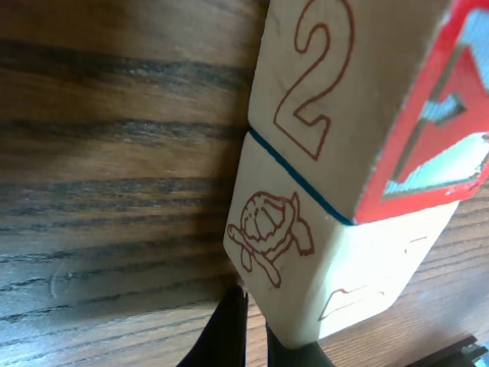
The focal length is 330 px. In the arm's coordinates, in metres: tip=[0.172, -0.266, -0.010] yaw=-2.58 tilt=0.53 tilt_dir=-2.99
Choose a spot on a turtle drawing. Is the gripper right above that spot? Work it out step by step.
Turtle drawing: pixel (267, 233)
Where the gripper would land: (244, 292)
Error right in the picture ≈ -0.002 m
Error up in the picture ≈ 0.039 m
Picture right, in the arm's axes = (cos(yaw), sin(yaw)) = (cos(-2.58), sin(-2.58)) = (-0.846, -0.533)
Picture up, in the arm's axes = (-sin(yaw), cos(yaw)) = (0.533, -0.846)
Move = error right × picture right + error up × picture up = -0.002 × (-0.846, -0.533) + 0.039 × (0.533, -0.846) = (0.022, -0.032) m
Target = tip + move = (0.172, -0.266) + (0.022, -0.032) = (0.194, -0.298) m
Distance to move = √(0.022² + (-0.032)²) = 0.039 m
Lined up (within 0.02 m)? 0.039 ≥ 0.02, so no
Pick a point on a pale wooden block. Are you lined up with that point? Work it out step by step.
Pale wooden block: pixel (334, 92)
Where the gripper would land: (244, 292)
Error right in the picture ≈ 0.004 m
Error up in the picture ≈ 0.067 m
Picture right, in the arm's axes = (cos(yaw), sin(yaw)) = (cos(-2.58), sin(-2.58)) = (-0.846, -0.533)
Picture up, in the arm's axes = (-sin(yaw), cos(yaw)) = (0.533, -0.846)
Move = error right × picture right + error up × picture up = 0.004 × (-0.846, -0.533) + 0.067 × (0.533, -0.846) = (0.032, -0.059) m
Target = tip + move = (0.172, -0.266) + (0.032, -0.059) = (0.204, -0.325) m
Distance to move = √(0.032² + (-0.059)²) = 0.067 m
Lined up (within 0.02 m)? 0.067 ≥ 0.02, so no
